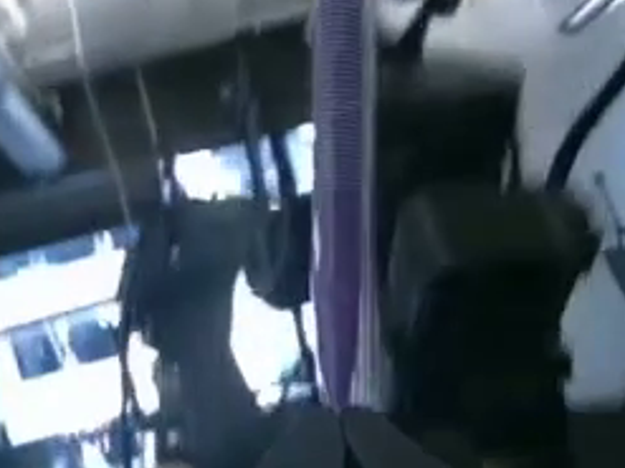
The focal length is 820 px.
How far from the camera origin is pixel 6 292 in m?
4.361

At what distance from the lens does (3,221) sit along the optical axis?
4.482 meters

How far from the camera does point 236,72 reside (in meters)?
4.808

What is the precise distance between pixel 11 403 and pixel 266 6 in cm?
252.2

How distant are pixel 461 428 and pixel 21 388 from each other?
14.301 feet

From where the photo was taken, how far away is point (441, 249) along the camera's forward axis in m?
0.242

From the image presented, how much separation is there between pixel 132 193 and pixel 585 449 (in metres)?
4.516

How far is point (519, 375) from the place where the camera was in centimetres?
26.3

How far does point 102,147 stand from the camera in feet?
15.262

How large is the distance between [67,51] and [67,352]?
5.173 feet

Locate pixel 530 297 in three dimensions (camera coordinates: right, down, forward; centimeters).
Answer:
(6.5, 2.0, 25.1)

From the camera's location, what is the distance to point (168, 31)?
173.26 inches

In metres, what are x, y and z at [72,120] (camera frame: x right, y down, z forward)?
(-1.376, -0.641, 4.667)

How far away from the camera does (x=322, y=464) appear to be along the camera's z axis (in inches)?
3.35

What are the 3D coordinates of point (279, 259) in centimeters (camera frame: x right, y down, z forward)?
(-1.6, 1.2, 37.1)

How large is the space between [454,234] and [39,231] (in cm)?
452.7

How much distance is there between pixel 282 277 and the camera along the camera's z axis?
37.1 centimetres
